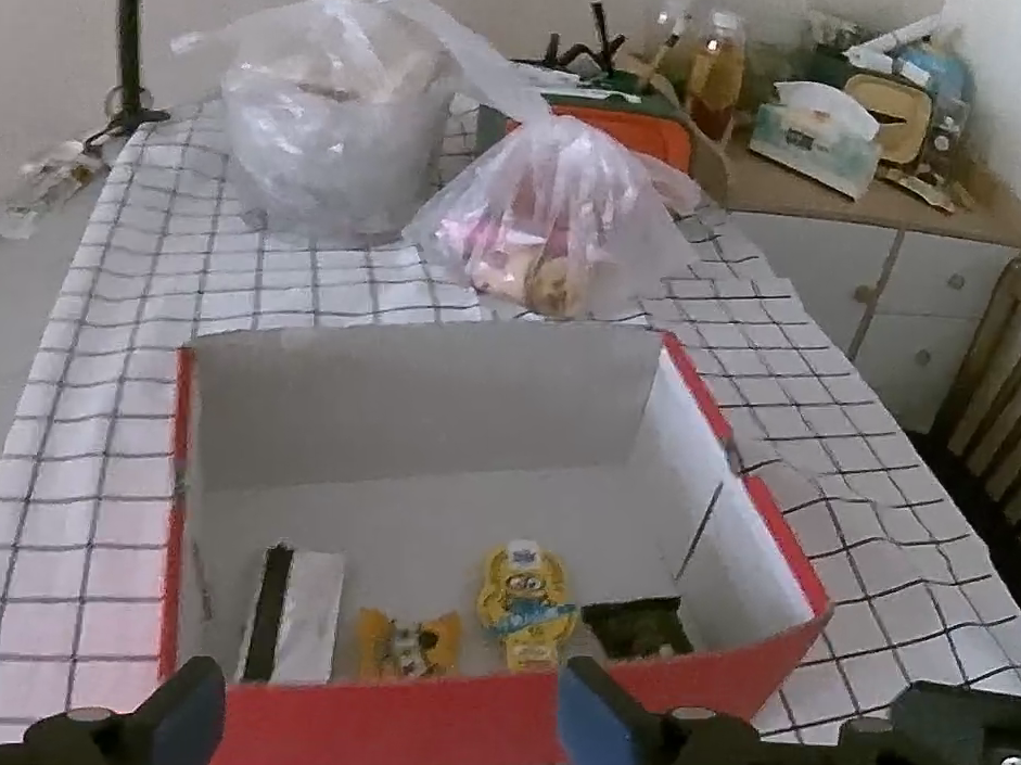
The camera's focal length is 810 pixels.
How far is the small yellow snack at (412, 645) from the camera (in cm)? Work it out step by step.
Real size ≈ 4.9 cm
Opposite edges: (358, 645), (458, 645)
Apparent size = 458 - 358 = 100 px
Depth = focal length × real size / apparent size = 810 × 4.9 / 100 = 39.7 cm
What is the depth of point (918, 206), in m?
0.909
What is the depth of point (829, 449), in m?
0.554
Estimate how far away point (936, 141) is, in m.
0.933
